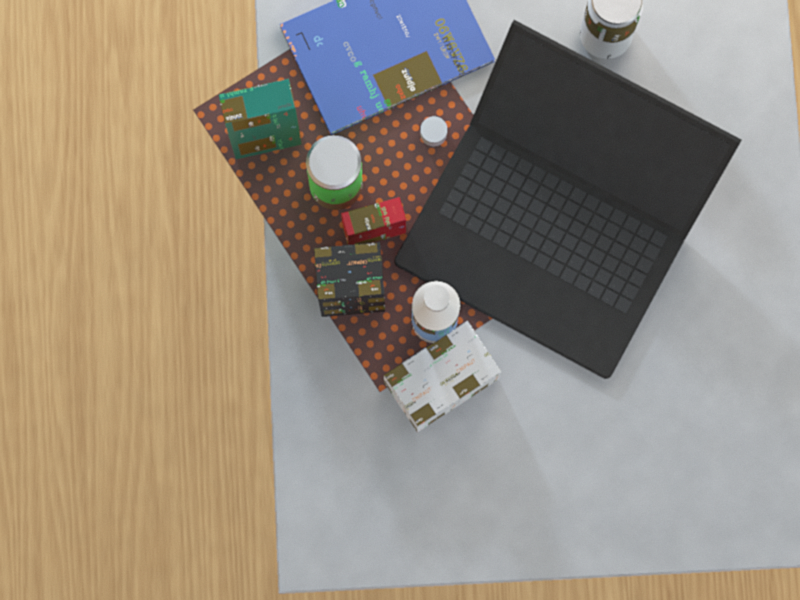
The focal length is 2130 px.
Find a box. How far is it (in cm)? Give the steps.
Location: (261, 119)
Edges: (226, 127), (295, 111)
Size in pixels = sqrt((295 - 226)^2 + (127 - 111)^2) = 71 px
Actual size ≈ 8.3 cm
Distance = focal length * actual size / size in pixels = 2130 * 8.3 / 71 = 249.0 cm
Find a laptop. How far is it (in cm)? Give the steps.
Location: (566, 200)
Edges: (499, 321), (627, 80)
Size in pixels = sqrt((627 - 499)^2 + (321 - 80)^2) = 273 px
Actual size ≈ 34.0 cm
Distance = focal length * actual size / size in pixels = 2130 * 34.0 / 273 = 265.3 cm
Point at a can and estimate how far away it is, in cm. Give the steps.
Location: (334, 172)
Edges: (308, 174), (361, 171)
Size in pixels = sqrt((361 - 308)^2 + (174 - 171)^2) = 53 px
Actual size ≈ 6.5 cm
Distance = focal length * actual size / size in pixels = 2130 * 6.5 / 53 = 261.2 cm
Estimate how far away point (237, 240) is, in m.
3.552
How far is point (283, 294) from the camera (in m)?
2.651
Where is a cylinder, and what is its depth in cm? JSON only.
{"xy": [433, 131], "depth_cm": 266.7}
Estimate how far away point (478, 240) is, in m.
2.651
